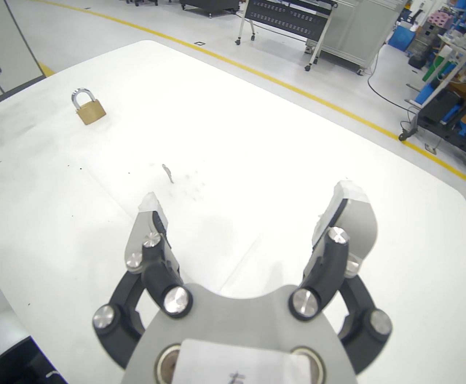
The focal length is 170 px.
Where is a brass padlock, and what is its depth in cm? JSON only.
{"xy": [91, 111], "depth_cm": 31.5}
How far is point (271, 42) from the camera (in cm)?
261.6
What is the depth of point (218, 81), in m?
0.454
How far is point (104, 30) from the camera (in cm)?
219.2
